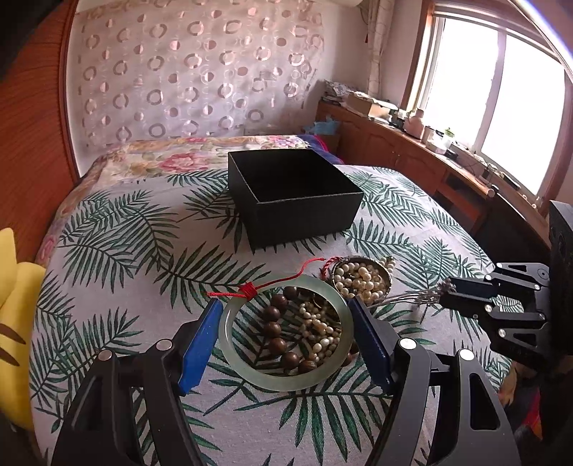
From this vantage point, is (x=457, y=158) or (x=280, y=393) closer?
(x=280, y=393)

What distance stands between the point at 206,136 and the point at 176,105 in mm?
429

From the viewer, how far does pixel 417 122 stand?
4.090 ft

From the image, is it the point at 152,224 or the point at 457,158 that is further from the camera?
the point at 457,158

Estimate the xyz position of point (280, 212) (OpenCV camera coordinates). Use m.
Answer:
(-0.005, -0.029, 0.201)

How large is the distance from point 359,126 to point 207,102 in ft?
4.34

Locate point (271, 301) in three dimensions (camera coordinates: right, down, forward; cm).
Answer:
(-1.2, 4.7, 17.5)

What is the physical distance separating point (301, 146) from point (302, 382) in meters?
1.39

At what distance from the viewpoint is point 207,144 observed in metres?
1.15

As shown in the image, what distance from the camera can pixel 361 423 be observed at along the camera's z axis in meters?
0.11

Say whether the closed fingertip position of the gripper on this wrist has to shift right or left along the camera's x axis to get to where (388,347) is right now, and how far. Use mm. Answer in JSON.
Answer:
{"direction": "right", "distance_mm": 39}

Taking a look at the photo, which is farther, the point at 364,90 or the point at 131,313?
the point at 364,90

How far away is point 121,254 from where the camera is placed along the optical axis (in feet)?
0.62

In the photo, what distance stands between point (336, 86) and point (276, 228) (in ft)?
7.16

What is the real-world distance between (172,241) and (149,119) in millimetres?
1934

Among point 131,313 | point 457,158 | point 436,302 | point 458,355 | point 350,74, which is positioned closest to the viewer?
point 458,355

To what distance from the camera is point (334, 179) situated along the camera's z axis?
10.63 inches

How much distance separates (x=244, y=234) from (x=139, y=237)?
123mm

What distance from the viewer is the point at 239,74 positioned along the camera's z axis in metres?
1.47

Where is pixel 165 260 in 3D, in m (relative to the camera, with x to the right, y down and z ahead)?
(-0.119, 0.016, 0.195)

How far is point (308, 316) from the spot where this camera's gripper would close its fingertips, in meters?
0.04

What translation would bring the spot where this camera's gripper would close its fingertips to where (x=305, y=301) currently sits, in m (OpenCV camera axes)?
(0.016, 0.012, 0.045)

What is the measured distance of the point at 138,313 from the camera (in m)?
0.15

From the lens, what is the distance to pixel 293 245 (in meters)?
0.24

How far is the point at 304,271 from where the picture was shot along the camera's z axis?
21.3 centimetres

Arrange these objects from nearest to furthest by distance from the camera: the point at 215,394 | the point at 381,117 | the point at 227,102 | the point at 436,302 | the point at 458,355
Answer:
the point at 458,355, the point at 215,394, the point at 436,302, the point at 381,117, the point at 227,102

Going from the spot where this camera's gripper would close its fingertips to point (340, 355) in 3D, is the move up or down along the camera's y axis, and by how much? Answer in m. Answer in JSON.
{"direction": "down", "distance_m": 0.019}
